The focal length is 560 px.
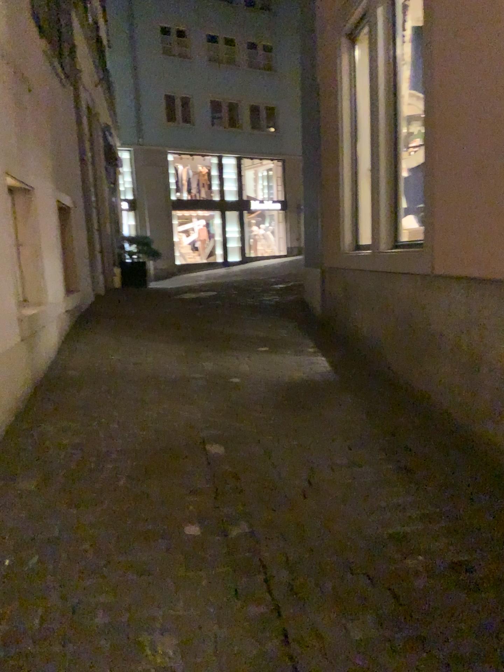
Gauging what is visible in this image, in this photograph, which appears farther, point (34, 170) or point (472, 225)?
point (34, 170)

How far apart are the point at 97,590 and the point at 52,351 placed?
3.21m

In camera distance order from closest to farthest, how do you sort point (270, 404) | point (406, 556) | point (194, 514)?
1. point (406, 556)
2. point (194, 514)
3. point (270, 404)

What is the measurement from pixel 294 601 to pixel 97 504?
109 cm

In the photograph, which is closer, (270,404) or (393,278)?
(270,404)

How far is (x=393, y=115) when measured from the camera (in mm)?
4352

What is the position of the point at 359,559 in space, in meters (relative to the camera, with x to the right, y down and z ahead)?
(0.42, 0.88, 2.14)

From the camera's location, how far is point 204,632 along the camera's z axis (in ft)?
5.94

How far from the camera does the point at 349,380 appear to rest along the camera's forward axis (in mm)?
4129

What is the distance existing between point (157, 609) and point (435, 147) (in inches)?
112

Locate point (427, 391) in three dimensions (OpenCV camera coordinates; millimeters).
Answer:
(1113, 393, 3512)

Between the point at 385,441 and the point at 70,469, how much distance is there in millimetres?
1708

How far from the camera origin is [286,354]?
4.91 m

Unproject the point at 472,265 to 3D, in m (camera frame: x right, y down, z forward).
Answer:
(1.17, -0.33, 2.94)

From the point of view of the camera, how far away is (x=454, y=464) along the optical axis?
2789mm

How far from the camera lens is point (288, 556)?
2.19 meters

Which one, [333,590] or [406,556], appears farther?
[406,556]

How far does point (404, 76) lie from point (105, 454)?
11.4 ft

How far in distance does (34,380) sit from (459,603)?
3319mm

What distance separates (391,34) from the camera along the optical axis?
14.5 feet

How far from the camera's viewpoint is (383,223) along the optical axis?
14.6 ft

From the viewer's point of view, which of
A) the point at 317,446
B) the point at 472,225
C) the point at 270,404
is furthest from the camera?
the point at 270,404

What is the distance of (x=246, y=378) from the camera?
4.34 meters
